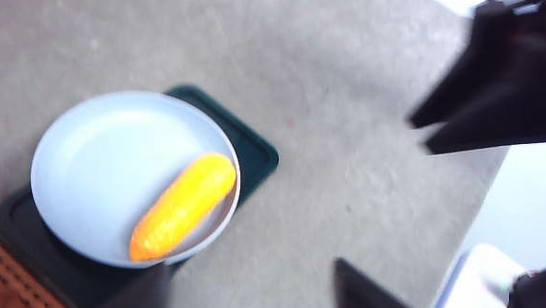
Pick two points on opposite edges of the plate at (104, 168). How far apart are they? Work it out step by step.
True size ~ 20.2 cm
Opposite edges: (32, 195), (239, 163)
Size in the image = sqrt((239 - 32)**2 + (195 - 163)**2) = 209 px
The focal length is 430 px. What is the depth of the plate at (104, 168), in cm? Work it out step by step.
Distance from the camera = focal length * true size / size in the image = 430 * 20.2 / 209 = 41.6 cm
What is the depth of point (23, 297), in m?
0.317
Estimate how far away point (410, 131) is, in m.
0.604
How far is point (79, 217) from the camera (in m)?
0.417
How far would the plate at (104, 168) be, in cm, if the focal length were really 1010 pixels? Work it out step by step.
Distance from the camera = focal length * true size / size in the image = 1010 * 20.2 / 209 = 97.6 cm
